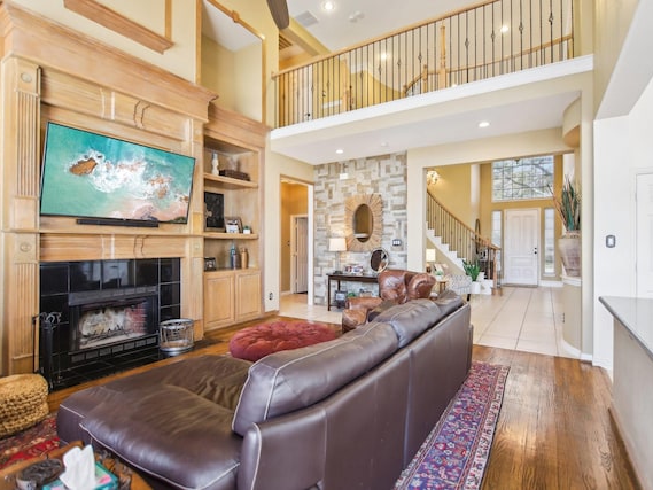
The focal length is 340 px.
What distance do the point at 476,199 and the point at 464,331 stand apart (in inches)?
333

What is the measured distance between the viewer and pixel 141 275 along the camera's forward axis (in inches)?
158

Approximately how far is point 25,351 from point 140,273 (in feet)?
4.03

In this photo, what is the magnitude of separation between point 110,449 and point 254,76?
18.8 feet

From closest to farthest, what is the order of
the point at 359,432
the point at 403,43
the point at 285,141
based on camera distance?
1. the point at 359,432
2. the point at 285,141
3. the point at 403,43

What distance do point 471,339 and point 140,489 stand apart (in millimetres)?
2804

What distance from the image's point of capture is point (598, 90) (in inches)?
124

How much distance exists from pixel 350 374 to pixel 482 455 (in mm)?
1264

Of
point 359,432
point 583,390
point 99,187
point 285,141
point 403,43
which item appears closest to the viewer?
point 359,432

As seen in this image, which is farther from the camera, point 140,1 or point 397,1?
point 397,1

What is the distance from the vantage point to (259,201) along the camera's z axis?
569 centimetres

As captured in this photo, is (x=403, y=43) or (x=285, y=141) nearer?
(x=285, y=141)

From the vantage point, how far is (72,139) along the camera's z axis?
10.8 feet

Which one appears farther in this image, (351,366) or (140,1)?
(140,1)

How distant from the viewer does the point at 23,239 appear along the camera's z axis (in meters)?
3.04

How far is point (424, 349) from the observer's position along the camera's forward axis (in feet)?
6.22

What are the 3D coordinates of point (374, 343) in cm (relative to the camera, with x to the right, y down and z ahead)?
(22, 45, 157)

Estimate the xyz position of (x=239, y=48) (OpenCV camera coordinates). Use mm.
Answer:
(-1478, -3344, 5896)

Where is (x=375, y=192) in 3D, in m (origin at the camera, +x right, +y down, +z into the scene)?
(0.92, -0.97, 6.32)

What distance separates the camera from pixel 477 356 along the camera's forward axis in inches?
148

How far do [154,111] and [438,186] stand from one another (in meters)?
7.72

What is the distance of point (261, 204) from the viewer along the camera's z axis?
18.7 feet

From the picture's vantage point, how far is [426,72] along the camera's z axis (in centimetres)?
505
